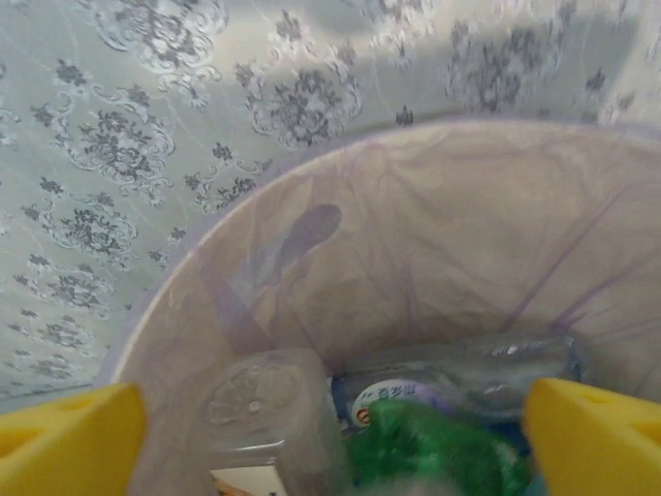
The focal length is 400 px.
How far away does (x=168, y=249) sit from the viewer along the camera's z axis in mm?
317

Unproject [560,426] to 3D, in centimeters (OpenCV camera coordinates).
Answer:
(4.7, 3.6, 8.2)

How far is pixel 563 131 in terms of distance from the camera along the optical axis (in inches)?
7.19

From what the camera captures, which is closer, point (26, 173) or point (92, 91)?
point (92, 91)

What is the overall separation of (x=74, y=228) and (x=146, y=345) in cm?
19.0

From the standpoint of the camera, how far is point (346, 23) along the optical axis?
7.95 inches

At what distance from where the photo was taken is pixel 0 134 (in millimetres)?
229

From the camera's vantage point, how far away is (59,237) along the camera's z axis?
11.63 inches

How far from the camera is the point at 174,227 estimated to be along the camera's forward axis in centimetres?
30.0

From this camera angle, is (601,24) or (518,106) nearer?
(601,24)

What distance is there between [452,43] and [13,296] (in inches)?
15.45

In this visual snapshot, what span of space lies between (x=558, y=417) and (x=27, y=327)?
45.3cm

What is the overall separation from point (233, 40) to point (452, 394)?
23.8 centimetres

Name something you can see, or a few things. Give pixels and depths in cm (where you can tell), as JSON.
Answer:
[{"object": "blurred green bottle", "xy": [444, 450], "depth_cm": 21.7}, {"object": "clear bottle", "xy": [263, 414]}, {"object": "pink liner", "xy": [444, 238], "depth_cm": 25.2}]

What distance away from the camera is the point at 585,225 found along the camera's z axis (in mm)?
209

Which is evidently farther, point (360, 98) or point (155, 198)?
point (155, 198)

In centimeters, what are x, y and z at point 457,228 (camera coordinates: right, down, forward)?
(7.6, -1.2, 24.5)

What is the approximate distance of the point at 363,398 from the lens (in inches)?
9.82
